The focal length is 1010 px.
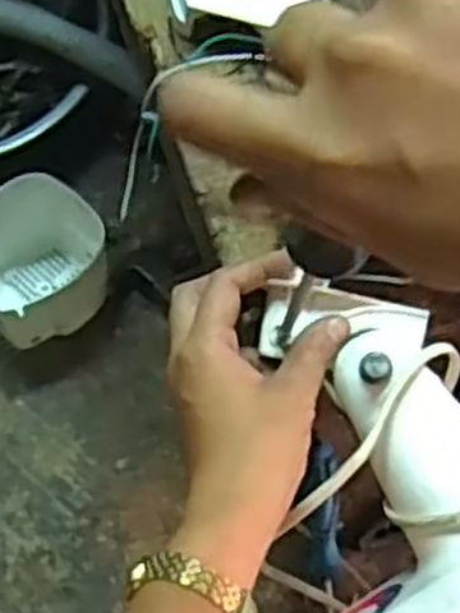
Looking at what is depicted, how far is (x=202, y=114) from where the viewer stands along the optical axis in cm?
24.4

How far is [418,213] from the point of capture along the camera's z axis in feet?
0.74

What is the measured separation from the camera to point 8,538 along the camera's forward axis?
81.0 cm

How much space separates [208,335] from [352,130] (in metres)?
0.26

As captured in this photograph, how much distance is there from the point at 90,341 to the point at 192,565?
0.49 m

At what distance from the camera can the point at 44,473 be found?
0.83 metres

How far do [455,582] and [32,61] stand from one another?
589 millimetres

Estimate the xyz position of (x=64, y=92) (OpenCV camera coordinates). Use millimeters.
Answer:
(-148, -191, 890)

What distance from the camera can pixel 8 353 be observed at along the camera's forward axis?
876 millimetres

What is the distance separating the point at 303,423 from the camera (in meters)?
0.47

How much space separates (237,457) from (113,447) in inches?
16.11

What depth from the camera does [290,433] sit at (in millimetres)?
468

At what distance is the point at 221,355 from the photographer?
47.4 cm

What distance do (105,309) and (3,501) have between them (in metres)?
0.18

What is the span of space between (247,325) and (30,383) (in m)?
0.39

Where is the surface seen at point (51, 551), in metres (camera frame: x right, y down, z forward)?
(-0.142, 0.194, 0.810)

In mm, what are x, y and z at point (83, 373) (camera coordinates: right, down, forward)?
(-127, 58, 876)

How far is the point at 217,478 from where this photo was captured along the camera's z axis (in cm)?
45.3
